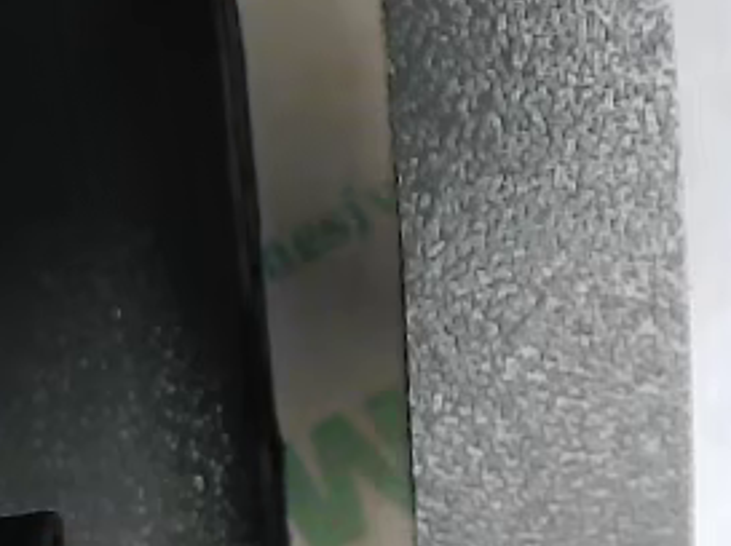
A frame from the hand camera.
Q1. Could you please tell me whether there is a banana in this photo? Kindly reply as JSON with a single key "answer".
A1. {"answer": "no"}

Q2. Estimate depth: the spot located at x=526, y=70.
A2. 0.158 meters

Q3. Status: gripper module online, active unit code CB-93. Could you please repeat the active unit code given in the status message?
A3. The code is CB-93.

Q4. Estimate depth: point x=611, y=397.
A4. 0.171 meters

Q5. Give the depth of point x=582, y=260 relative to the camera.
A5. 0.165 meters

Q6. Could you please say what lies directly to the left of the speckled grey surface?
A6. A pale strip with some printing on it lies directly to the left of the speckled grey surface.

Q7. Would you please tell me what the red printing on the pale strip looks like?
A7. The printing on the pale strip is actually green, and it looks like partly visible lettering.

